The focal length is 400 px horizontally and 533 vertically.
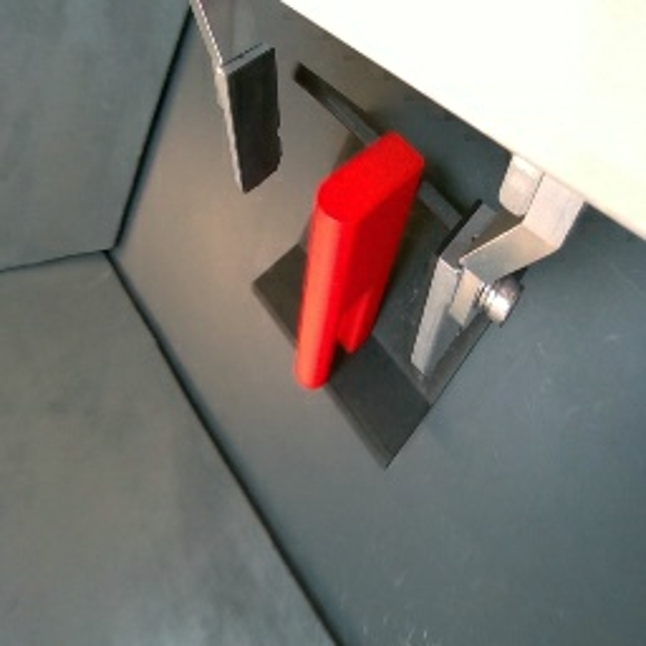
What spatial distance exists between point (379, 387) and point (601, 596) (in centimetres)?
13.7

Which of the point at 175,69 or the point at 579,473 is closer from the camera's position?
the point at 579,473

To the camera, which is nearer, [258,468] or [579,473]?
[579,473]

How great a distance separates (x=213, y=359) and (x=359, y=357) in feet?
0.476

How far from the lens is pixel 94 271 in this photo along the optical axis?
1.266ft

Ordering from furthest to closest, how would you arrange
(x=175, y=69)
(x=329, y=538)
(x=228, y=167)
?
(x=175, y=69) → (x=228, y=167) → (x=329, y=538)

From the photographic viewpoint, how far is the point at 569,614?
208 mm

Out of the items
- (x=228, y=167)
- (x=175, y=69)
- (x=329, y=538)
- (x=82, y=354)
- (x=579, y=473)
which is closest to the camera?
(x=579, y=473)

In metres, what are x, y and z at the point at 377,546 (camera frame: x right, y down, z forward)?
(0.041, 0.113, 0.265)

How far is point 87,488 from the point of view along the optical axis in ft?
1.028

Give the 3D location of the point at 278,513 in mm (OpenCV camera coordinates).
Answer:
(-29, 112, 308)

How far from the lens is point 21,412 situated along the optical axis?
33.5cm

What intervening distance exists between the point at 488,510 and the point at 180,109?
32.0cm

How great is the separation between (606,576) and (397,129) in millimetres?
212

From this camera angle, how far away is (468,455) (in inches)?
9.02

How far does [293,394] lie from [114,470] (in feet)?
0.519

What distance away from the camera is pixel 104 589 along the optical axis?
28.8cm

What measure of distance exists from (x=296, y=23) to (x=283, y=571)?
0.293 m

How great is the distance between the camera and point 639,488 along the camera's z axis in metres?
0.188

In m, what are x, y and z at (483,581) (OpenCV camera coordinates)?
(0.099, 0.114, 0.230)

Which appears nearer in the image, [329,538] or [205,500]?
[329,538]

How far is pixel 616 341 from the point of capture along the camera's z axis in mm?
188

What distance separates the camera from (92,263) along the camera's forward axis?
15.32 inches
